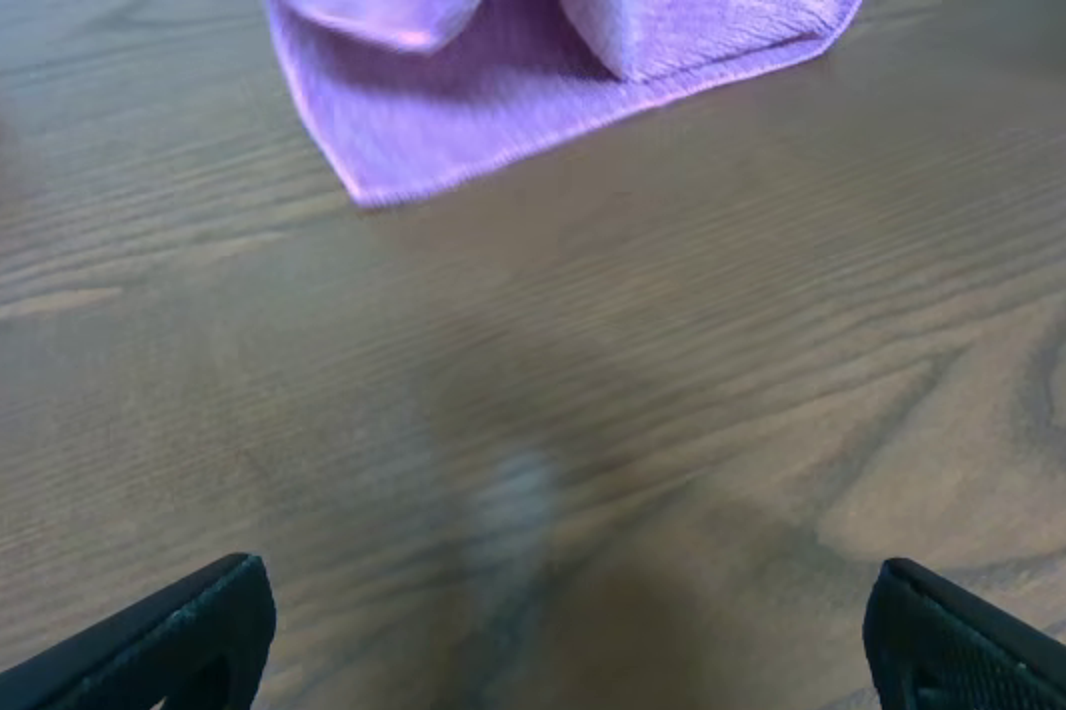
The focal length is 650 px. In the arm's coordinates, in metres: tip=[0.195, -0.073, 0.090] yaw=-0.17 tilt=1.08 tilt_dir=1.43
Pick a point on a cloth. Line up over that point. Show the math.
Cloth: pixel (445, 87)
Going straight down, the gripper lands at: (576, 698)
Gap right in the image ≈ -0.068 m
Gap up in the image ≈ 0.286 m
Image right, in the arm's axes = (cos(yaw), sin(yaw)) = (cos(-0.17), sin(-0.17)) = (0.986, -0.169)
Image up, in the arm's axes = (-sin(yaw), cos(yaw)) = (0.169, 0.986)
Move = gap right × image right + gap up × image up = -0.068 × (0.986, -0.169) + 0.286 × (0.169, 0.986) = (-0.019, 0.293) m
Goal = tip + move = (0.195, -0.073) + (-0.019, 0.293) = (0.176, 0.220) m
Length of the move = √((-0.019)² + 0.293²) = 0.294 m
Lined up before the move (within 0.02 m)? 0.294 ≥ 0.02, so no
